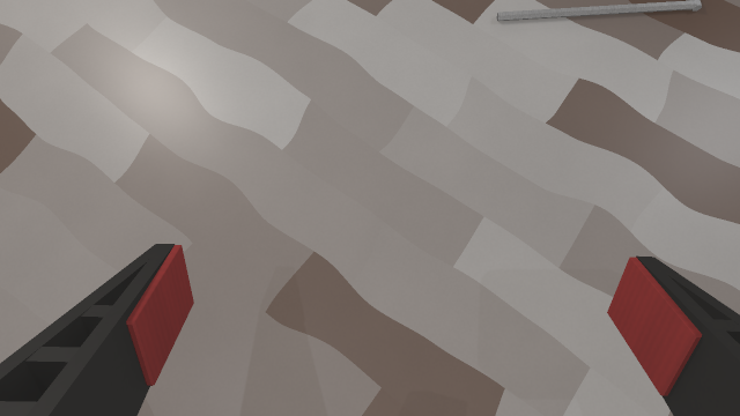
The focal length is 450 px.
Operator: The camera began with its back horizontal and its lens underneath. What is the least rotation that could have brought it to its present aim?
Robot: 20°
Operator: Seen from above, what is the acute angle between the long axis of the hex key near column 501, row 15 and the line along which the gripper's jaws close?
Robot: 4°
